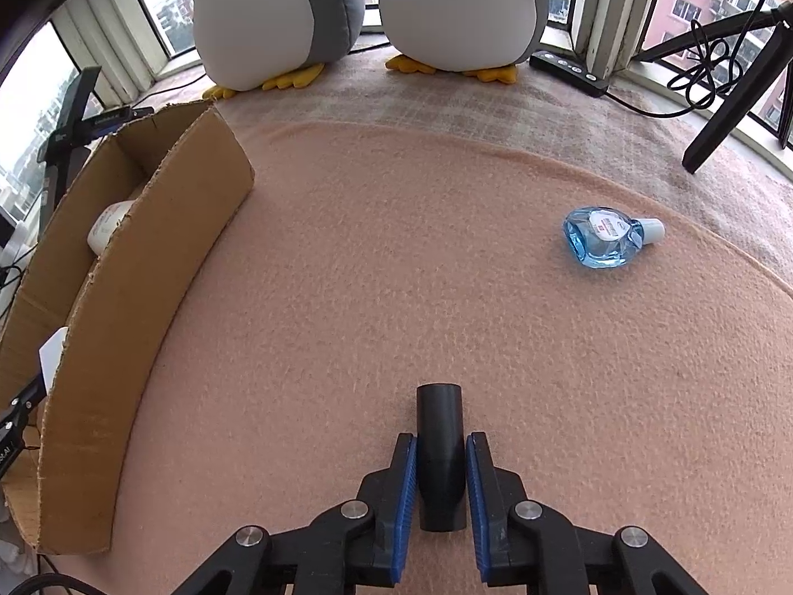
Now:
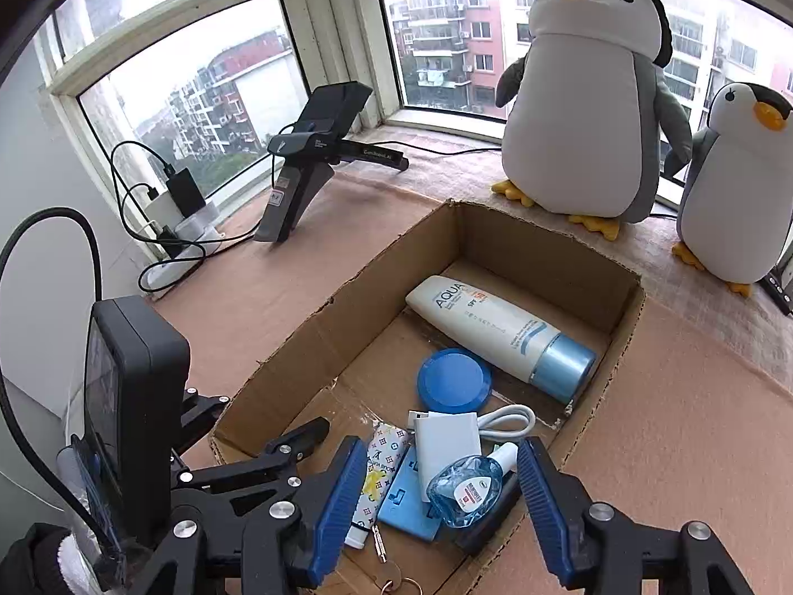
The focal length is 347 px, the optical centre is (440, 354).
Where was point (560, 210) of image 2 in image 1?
[253, 84]
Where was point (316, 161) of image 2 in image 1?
[69, 151]
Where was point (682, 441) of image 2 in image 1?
[330, 278]
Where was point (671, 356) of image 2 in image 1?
[334, 172]
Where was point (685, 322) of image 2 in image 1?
[373, 129]
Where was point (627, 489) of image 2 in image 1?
[240, 366]
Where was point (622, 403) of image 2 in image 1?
[246, 253]
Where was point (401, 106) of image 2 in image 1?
[169, 57]
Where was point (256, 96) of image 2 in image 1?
out of view
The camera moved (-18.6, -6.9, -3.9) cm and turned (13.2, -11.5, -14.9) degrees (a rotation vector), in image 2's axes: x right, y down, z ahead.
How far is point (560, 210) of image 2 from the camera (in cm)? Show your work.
In image 1: (253, 84)
Lens distortion: too large to triangulate
Depth by eye: about 32.6 cm
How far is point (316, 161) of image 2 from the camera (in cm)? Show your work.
In image 1: (69, 151)
Lens distortion: too large to triangulate
Depth by eye: about 34.4 cm
